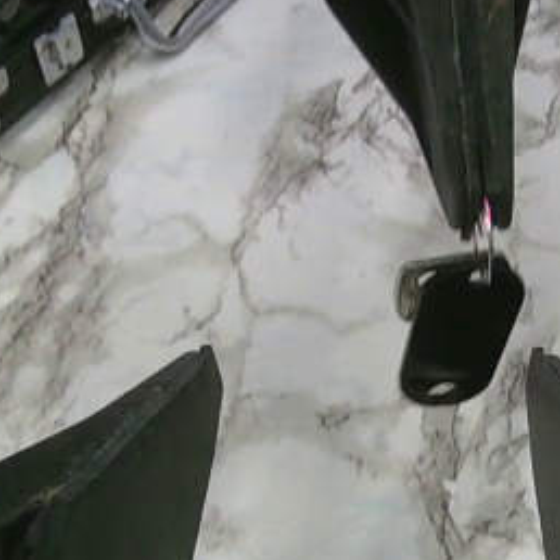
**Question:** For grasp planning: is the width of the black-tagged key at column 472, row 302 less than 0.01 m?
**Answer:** no

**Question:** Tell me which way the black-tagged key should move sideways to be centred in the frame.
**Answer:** left

